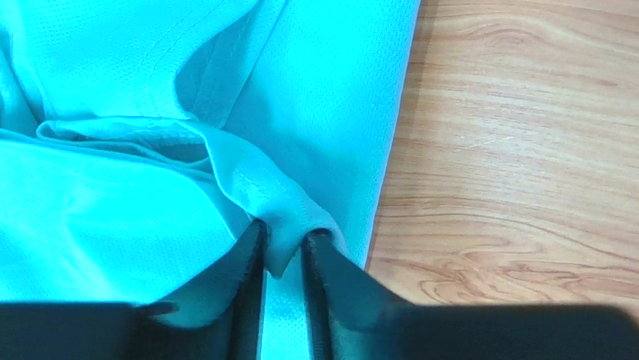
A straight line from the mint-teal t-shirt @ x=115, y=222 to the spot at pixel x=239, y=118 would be 0.065 meters long.
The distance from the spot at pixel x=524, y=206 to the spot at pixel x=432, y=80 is 0.054 meters.
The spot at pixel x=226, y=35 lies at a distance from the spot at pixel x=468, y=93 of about 0.081 meters.
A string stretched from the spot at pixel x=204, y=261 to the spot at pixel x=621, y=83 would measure 0.149 meters.
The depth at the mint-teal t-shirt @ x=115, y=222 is 0.163 meters.
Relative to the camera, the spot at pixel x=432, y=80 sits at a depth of 0.143 meters.
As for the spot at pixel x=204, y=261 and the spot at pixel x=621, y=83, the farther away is the spot at pixel x=204, y=261.
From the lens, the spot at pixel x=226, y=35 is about 0.140 meters away.
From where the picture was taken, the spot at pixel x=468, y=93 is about 0.142 meters away.
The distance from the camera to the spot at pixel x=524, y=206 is 0.152 meters.
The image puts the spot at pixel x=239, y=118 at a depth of 0.151 meters.
